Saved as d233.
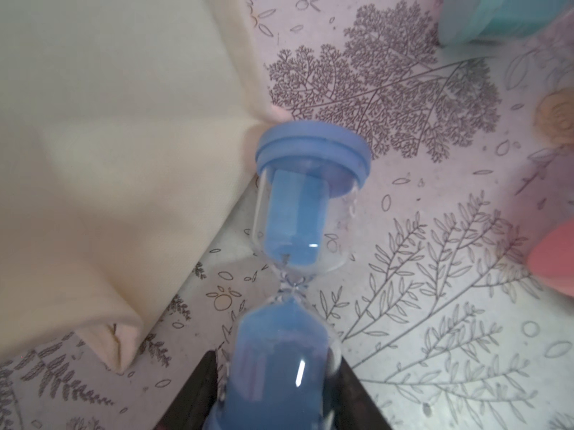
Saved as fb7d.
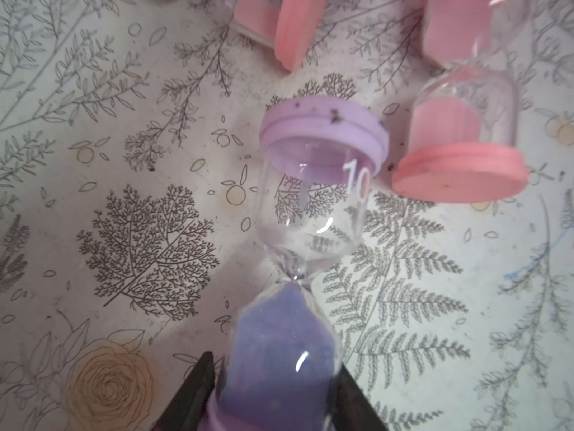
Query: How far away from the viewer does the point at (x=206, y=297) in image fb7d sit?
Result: about 10.4 cm
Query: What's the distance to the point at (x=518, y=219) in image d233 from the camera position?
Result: about 10.6 cm
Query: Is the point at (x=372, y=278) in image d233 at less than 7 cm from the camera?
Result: no
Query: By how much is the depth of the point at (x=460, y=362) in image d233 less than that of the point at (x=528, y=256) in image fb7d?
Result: 2.6 cm
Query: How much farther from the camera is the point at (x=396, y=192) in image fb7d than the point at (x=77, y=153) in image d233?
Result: 4.7 cm
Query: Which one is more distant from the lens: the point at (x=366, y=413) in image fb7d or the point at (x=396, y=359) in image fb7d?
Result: the point at (x=396, y=359) in image fb7d
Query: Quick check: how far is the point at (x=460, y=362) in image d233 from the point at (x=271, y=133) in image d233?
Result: about 10.9 cm
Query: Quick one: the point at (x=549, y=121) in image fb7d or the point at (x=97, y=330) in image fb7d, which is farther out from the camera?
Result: the point at (x=549, y=121) in image fb7d
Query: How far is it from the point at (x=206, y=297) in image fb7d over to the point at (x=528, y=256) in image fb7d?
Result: about 15.3 cm
